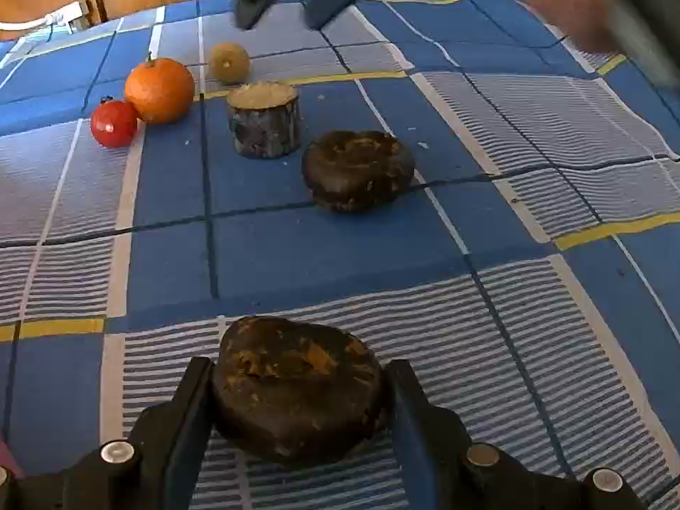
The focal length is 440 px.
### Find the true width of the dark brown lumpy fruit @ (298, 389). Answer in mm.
Width-wise, the dark brown lumpy fruit @ (298, 389) comes in at 44 mm.

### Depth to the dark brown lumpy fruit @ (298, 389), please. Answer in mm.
Relative to the camera, the dark brown lumpy fruit @ (298, 389) sits at a depth of 102 mm.

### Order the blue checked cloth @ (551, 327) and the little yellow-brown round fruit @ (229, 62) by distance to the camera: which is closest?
Out of the blue checked cloth @ (551, 327) and the little yellow-brown round fruit @ (229, 62), closest to the camera is the blue checked cloth.

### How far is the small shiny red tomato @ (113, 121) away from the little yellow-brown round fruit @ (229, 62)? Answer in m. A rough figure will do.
The actual distance between the small shiny red tomato @ (113, 121) and the little yellow-brown round fruit @ (229, 62) is close to 0.08 m.

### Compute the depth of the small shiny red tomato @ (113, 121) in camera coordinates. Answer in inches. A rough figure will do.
Measured from the camera, the small shiny red tomato @ (113, 121) is 8 in away.

